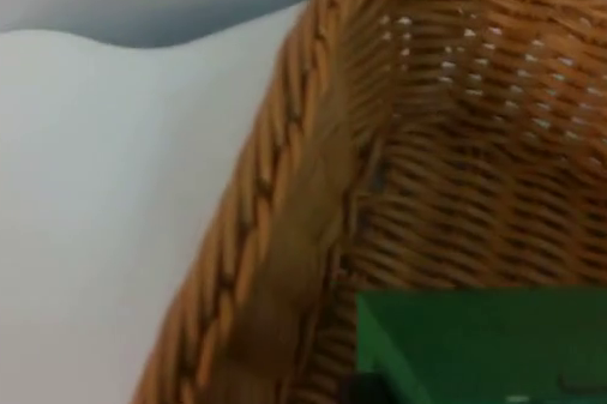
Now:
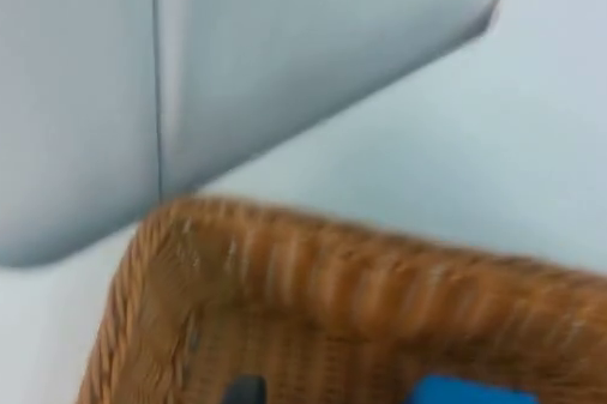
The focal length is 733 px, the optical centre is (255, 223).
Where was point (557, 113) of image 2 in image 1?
out of view
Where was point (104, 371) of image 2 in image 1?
[263, 181]
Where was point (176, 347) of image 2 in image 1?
[353, 180]
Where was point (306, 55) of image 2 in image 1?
out of view
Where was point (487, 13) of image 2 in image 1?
out of view
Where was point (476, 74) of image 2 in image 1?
out of view
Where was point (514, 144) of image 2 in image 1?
out of view
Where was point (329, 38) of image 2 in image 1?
out of view
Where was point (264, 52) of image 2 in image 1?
out of view
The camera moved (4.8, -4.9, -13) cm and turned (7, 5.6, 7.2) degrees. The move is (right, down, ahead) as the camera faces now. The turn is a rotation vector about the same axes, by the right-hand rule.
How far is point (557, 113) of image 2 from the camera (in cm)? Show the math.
Match in image 1: out of view, so can't triangulate
Estimated depth ~ 48.6 cm
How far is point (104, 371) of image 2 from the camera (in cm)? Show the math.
Match in image 1: (263, 181)
Lens distortion: small
With the camera's turn undone = (263, 181) rotated by (-7, -5.6, -7.2) degrees = (192, 274)
Parallax in y = 274 - 371 = -97 px
Pixels from centre = 274 - 223 = 51 px
Depth = (focal length * move down - pixels from centre * move ahead) / parallax = (733 * (-4.9) - 51 * (-13)) / (-97) = (-3591.7 - (-663)) / (-97) = -2928.7 / (-97) = 30.2 cm
